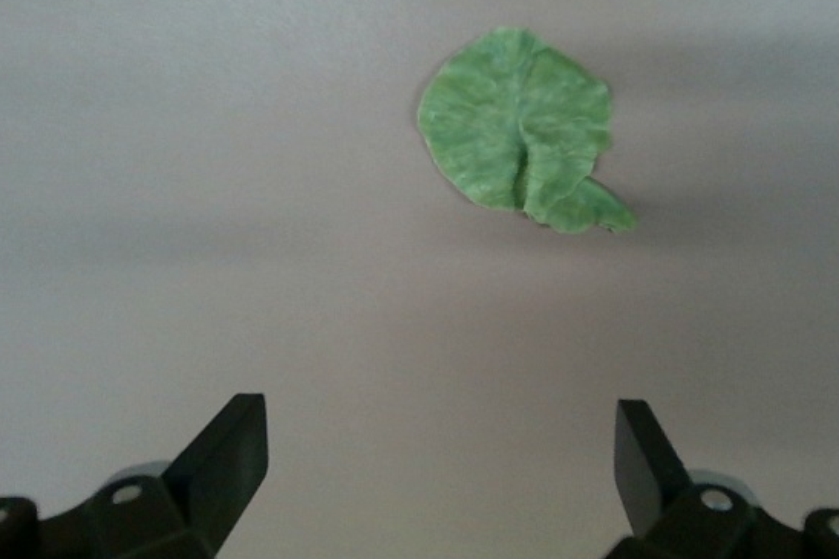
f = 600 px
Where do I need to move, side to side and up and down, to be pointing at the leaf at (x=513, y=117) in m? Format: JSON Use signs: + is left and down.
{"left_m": -0.031, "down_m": -0.097}
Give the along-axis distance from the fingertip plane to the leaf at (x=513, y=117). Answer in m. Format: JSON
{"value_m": 0.206}
